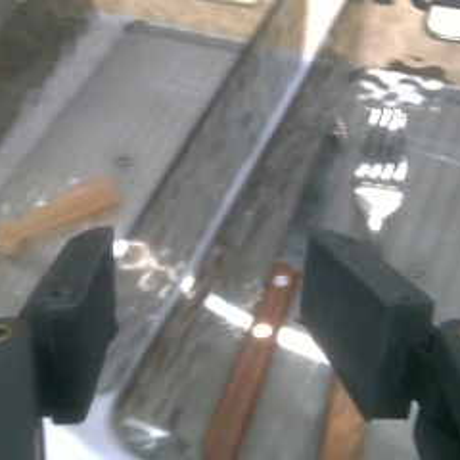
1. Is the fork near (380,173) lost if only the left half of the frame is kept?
yes
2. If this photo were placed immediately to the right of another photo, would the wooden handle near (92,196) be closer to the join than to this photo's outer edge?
yes
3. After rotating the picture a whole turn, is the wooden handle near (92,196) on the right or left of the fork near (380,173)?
left
